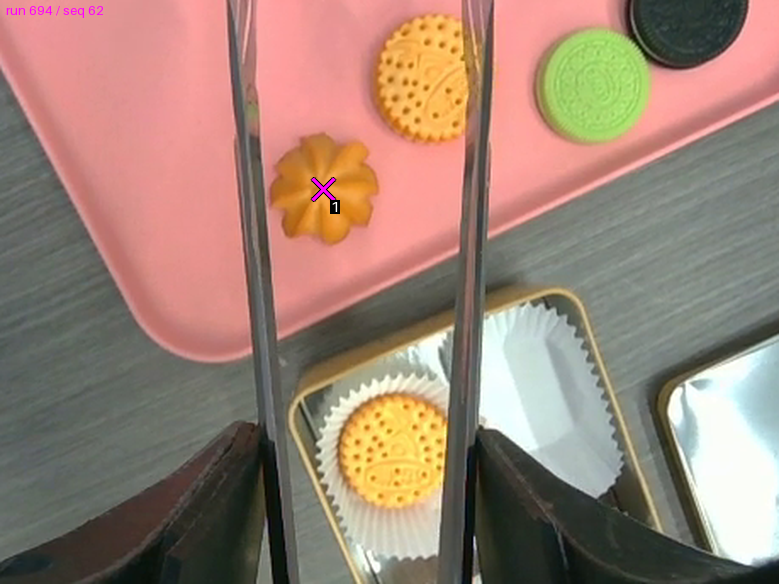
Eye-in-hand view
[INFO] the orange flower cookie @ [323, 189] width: 40 millimetres
